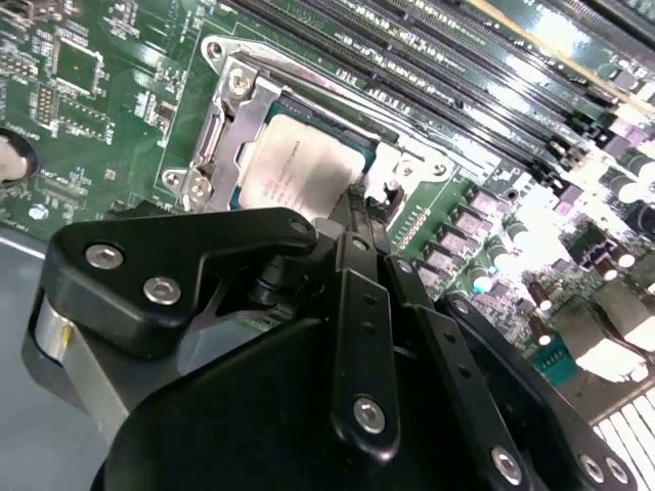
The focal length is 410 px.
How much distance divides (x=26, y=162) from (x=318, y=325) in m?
0.154

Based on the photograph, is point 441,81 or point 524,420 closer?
point 524,420

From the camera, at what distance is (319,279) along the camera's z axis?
0.109m

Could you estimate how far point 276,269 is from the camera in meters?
0.106

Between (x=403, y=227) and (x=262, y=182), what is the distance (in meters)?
0.062

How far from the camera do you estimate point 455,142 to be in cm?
15.2

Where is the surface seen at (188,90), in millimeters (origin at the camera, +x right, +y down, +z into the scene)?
(-51, -57, 150)

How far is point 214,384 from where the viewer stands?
0.064 m

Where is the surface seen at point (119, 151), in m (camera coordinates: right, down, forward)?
(-0.085, -0.038, 0.166)

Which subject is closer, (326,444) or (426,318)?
(326,444)

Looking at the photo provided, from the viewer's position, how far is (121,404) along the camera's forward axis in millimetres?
62

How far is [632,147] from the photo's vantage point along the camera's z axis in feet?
0.492

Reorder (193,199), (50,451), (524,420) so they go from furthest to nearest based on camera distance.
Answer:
(50,451) → (193,199) → (524,420)

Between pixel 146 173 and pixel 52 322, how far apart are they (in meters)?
0.110

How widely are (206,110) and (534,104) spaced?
120mm

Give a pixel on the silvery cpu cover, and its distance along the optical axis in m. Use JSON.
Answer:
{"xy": [227, 129], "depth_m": 0.151}

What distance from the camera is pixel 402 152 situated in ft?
0.495

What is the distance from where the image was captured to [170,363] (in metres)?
0.072
